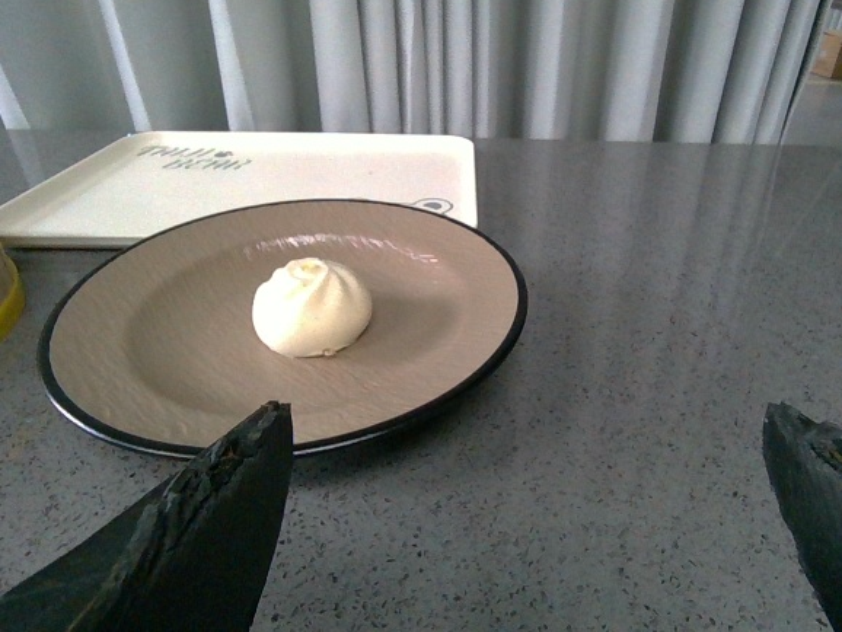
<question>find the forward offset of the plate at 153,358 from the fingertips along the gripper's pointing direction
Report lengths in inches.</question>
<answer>5.5 in</answer>
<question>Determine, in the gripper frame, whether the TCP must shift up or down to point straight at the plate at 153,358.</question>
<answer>down</answer>
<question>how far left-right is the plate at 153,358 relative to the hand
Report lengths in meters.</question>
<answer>0.154 m to the left</answer>
